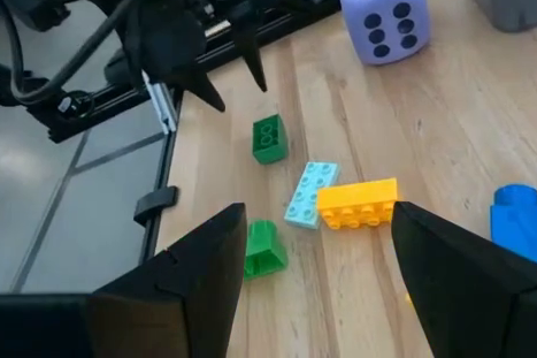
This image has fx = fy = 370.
(1) Does a tool sliding straight from the green brick at (269,131) to the yellow brick at (353,204) move toward the image's right edge?
Solution: Yes.
(2) If the yellow brick at (353,204) were mistakenly moved to exactly where the green brick at (269,131) is, would it shift to the left or right?
Solution: Left.
